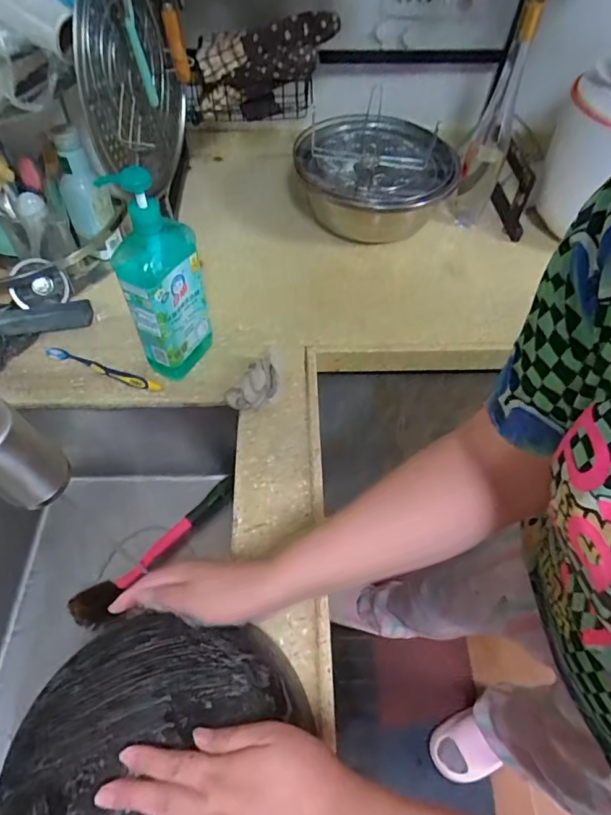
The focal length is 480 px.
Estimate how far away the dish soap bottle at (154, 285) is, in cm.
59.9
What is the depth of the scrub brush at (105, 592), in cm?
75.6
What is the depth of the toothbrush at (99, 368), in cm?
69.2
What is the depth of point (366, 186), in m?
0.808
